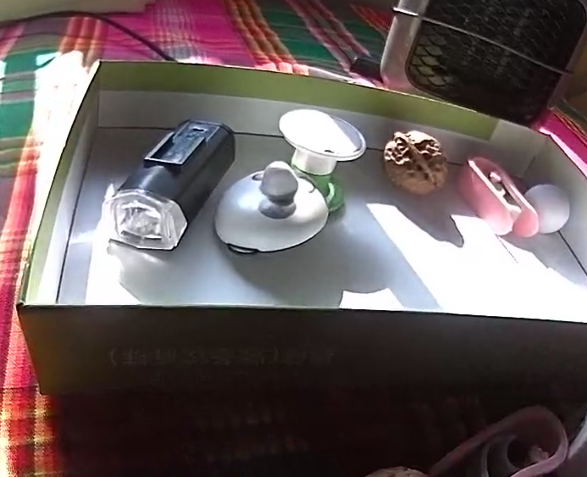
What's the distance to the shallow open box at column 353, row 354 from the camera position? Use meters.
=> Estimated at 0.137 m.
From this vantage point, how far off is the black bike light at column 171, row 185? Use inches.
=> 6.8 in.
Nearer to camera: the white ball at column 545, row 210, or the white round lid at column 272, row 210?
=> The white round lid is closest.
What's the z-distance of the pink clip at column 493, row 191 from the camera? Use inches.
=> I'd say 9.3 in.
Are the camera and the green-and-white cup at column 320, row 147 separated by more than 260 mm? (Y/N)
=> N
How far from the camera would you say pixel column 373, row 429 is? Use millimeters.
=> About 144 mm.
